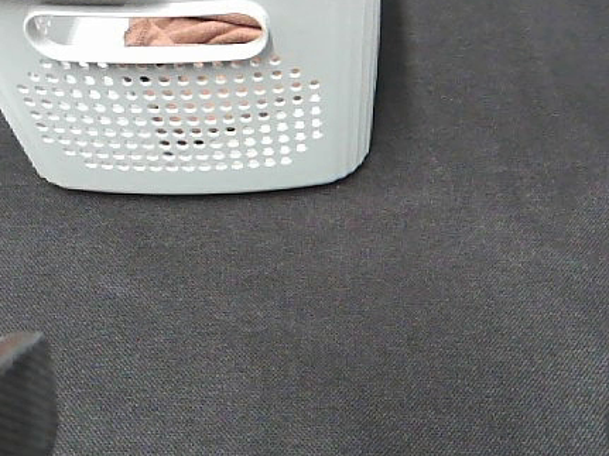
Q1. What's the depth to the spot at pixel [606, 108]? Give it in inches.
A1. 18.0 inches

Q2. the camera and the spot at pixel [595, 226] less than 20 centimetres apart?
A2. no

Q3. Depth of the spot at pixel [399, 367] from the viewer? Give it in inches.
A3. 14.0 inches

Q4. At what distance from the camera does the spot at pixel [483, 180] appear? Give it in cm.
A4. 42.5 centimetres

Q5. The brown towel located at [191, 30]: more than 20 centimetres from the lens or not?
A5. yes

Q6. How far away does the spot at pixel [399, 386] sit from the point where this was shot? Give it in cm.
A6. 34.9 centimetres

